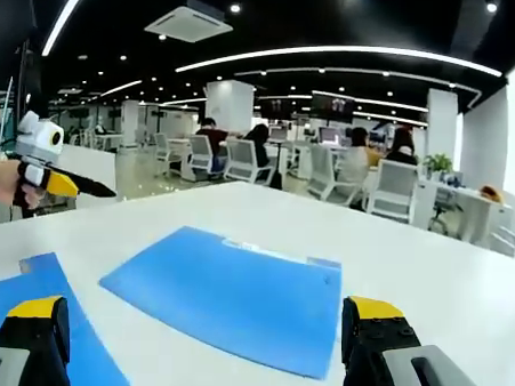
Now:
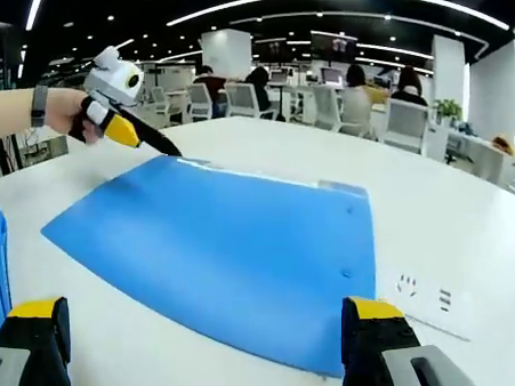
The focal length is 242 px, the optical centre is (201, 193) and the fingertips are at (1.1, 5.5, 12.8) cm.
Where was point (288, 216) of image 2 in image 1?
[282, 285]
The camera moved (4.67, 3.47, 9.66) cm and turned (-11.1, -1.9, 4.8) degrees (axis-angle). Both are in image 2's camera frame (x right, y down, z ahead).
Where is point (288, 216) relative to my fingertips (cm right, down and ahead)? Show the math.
Same point in image 1: (282, 285)
Lens distortion: too large to triangulate
Depth ≈ 22.8 cm
Right of the camera ≈ 8.6 cm
Down from the camera ≈ 2.2 cm
Offset = (right, down, depth) - fingertips = (8.6, 2.2, 22.8) - (1.1, 5.5, 12.8) = (7.5, -3.3, 10.0) cm
Between the fingers? no
